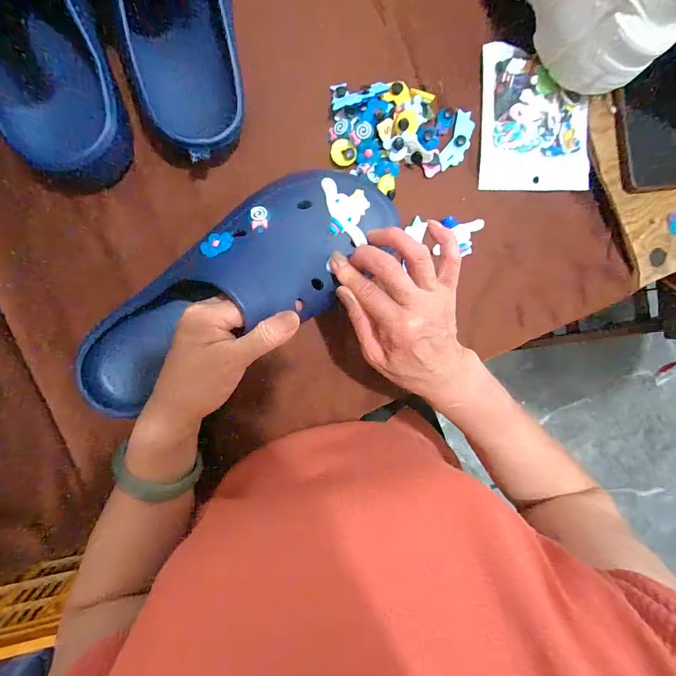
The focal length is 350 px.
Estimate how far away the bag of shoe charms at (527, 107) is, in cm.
35.8
